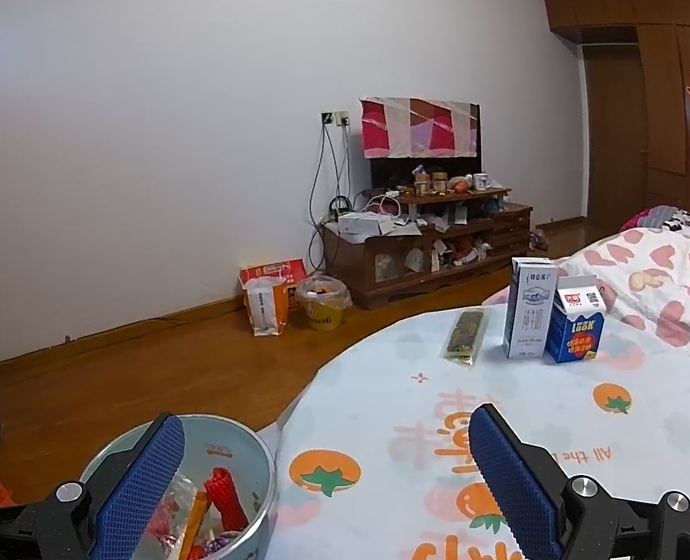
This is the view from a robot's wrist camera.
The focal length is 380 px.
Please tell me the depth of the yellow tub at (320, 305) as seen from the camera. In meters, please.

about 1.802 m

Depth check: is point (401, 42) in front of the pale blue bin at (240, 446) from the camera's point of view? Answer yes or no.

no

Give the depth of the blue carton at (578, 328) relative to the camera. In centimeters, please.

about 43.4 cm

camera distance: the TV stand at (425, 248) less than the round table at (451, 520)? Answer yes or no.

no

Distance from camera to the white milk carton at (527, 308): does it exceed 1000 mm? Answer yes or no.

no

